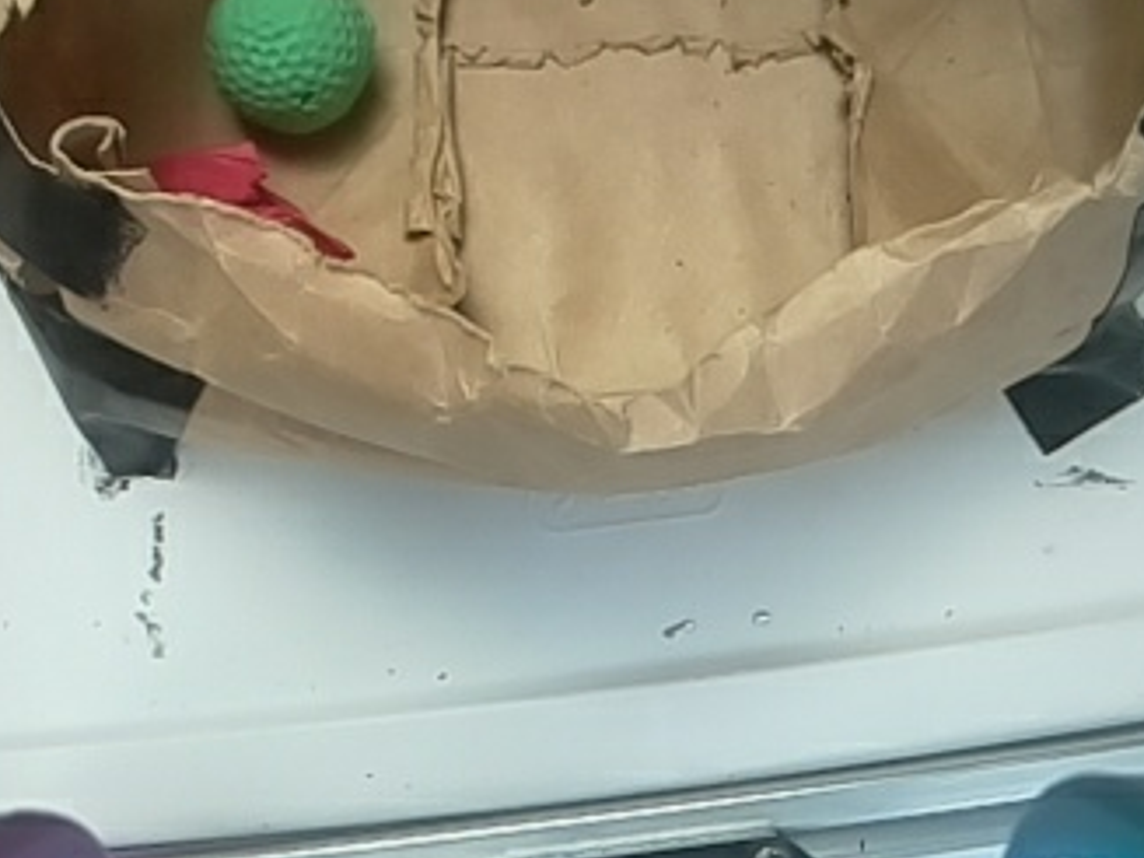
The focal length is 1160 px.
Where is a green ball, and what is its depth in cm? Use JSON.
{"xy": [285, 33], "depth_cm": 26.8}
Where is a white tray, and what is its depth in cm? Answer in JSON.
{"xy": [246, 646], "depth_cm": 29.1}
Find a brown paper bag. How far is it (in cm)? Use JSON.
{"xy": [743, 155], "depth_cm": 29.6}
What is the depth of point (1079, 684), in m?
0.282
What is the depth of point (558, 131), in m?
0.298
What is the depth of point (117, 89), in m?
0.301
